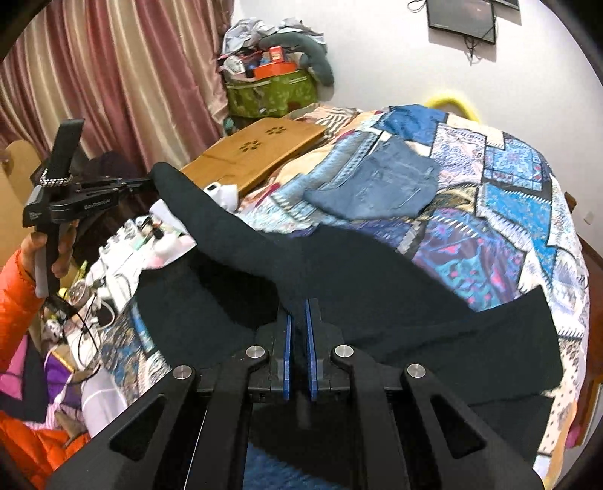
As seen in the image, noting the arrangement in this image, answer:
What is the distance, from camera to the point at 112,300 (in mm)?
488

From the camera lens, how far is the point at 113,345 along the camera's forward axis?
0.673ft

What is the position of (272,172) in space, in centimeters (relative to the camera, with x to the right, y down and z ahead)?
(-6.4, -22.8, 66.2)

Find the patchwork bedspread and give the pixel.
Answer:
(509, 210)

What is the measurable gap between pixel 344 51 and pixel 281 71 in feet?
1.547

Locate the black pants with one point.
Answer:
[377,282]

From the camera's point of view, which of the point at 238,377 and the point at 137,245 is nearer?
the point at 238,377

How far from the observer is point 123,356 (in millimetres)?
190

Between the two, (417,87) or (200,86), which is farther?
(200,86)

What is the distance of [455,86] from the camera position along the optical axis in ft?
2.815

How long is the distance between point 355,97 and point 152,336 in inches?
69.70

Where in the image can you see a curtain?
(112, 75)

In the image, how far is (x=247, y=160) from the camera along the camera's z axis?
674 millimetres

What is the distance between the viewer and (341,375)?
0.067 metres

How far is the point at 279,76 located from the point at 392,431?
1.625 m

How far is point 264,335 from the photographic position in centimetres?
8.6

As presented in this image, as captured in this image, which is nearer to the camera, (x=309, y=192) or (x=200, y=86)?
(x=309, y=192)

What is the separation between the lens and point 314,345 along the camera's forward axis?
3.10 inches

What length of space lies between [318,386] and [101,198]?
25.6 centimetres

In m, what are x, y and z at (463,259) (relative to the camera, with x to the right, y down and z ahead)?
(0.237, 0.013, 0.263)
